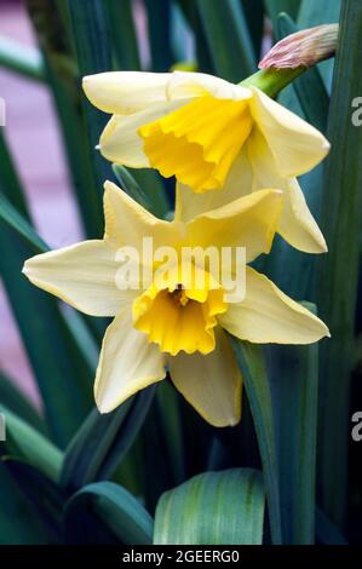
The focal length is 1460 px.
How big is the flower petal at (153, 88) along its longest side (inches)? 1.4 inches
Say how far the yellow flower at (174, 300) is from the pink papery bud sheath at (303, 49). [inches] 2.6 inches
I want to know how far the flower petal at (153, 88) is from the camera. [inches] 12.7 inches
So how far is the pale yellow petal at (293, 199) from the strap-shaped leaf at (297, 436) (inches)? 2.9 inches
